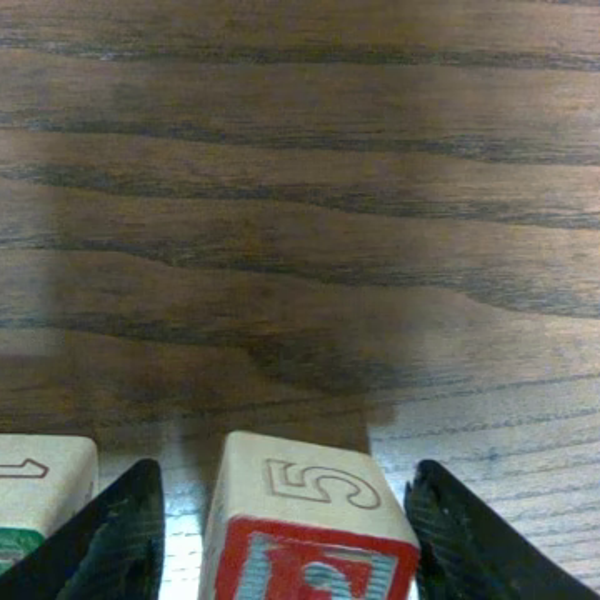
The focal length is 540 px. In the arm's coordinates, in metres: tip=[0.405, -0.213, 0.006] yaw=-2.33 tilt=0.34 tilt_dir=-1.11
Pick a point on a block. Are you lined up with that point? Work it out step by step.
Block: pixel (309, 535)
Going straight down, the gripper lands at: (277, 492)
Offset right in the picture ~ 0.002 m
Offset up in the picture ~ 0.003 m
Picture right, in the arm's axes = (cos(yaw), sin(yaw)) = (cos(-2.33), sin(-2.33)) = (-0.688, -0.725)
Picture up, in the arm's axes = (-sin(yaw), cos(yaw)) = (0.725, -0.688)
Move = offset right * picture right + offset up * picture up = 0.002 * (-0.688, -0.725) + 0.003 * (0.725, -0.688) = (0.001, -0.004) m
Goal = tip + move = (0.405, -0.213) + (0.001, -0.004) = (0.406, -0.217) m
Distance to move = sqrt(0.001**2 + (-0.004)**2) = 0.004 m
Lined up (within 0.02 m)? 0.004 < 0.02, so yes
